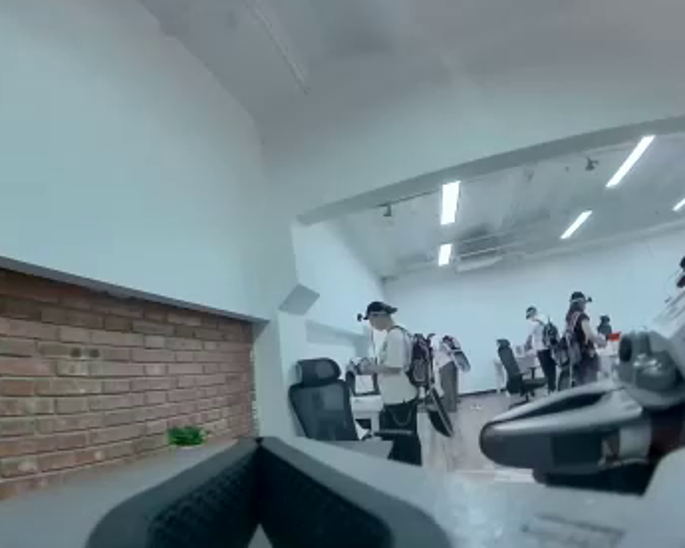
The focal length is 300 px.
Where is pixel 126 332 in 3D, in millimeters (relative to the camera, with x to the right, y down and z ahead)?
(-773, 220, 881)

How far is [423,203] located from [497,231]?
7.561 feet

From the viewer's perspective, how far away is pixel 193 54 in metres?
1.543

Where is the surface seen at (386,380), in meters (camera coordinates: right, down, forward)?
(0.336, 0.760, 2.167)

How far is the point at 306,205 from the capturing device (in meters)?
1.905

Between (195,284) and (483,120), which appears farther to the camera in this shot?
(483,120)

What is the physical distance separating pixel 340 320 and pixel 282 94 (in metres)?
2.137

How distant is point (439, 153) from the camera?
69.26 inches

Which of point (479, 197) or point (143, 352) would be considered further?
point (479, 197)

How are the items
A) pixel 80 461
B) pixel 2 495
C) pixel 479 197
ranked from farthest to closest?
pixel 479 197, pixel 80 461, pixel 2 495

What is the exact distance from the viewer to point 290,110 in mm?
2158

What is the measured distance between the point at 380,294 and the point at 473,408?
2.538 meters

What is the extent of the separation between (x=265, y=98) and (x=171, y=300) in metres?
1.825

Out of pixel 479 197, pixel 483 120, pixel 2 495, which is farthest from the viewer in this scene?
pixel 479 197

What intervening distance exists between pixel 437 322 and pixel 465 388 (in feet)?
4.175

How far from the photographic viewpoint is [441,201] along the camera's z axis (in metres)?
3.738

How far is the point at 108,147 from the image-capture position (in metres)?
0.813

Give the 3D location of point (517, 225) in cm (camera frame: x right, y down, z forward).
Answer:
(322.2, -87.0, 547.0)

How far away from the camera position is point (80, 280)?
66.5cm

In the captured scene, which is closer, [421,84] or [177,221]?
[177,221]

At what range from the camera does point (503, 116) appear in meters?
1.690

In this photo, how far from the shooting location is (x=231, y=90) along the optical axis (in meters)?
1.917

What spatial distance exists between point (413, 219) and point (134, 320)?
4098 millimetres
